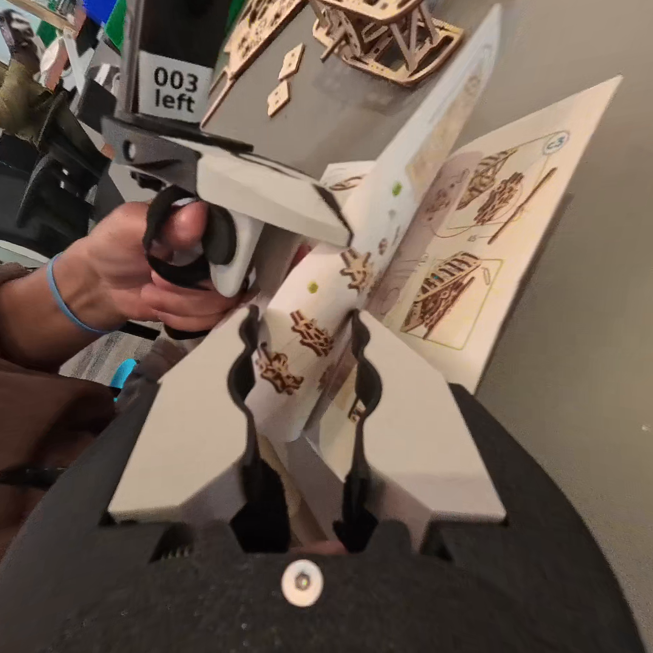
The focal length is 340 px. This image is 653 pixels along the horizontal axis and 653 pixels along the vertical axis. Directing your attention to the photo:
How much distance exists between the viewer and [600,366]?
0.124 metres

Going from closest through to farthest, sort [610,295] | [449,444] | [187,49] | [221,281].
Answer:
1. [449,444]
2. [610,295]
3. [221,281]
4. [187,49]

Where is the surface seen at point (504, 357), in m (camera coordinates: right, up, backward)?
(0.072, -0.013, -0.143)

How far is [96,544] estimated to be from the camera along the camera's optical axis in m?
0.054

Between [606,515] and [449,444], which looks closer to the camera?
[449,444]

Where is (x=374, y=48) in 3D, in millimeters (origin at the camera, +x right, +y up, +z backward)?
(32, 185, -243)

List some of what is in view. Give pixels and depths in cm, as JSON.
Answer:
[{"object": "page", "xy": [316, 327], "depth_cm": 13.6}, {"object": "partly built wooden model", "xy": [377, 14], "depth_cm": 19.1}, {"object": "cut-out wooden sheet", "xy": [258, 27], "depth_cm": 40.4}]

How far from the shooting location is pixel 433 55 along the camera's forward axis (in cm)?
22.6

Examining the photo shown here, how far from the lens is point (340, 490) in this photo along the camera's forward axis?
0.166 metres

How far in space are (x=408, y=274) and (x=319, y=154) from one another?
0.502 ft

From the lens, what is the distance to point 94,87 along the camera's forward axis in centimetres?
74.4

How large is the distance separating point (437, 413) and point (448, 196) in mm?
123

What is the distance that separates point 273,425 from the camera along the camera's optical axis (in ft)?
0.492

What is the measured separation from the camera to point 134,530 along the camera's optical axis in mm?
56

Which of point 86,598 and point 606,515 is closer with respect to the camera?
point 86,598

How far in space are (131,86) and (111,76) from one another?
43.43 inches

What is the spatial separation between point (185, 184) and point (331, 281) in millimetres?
71

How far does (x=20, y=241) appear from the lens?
3.557 feet
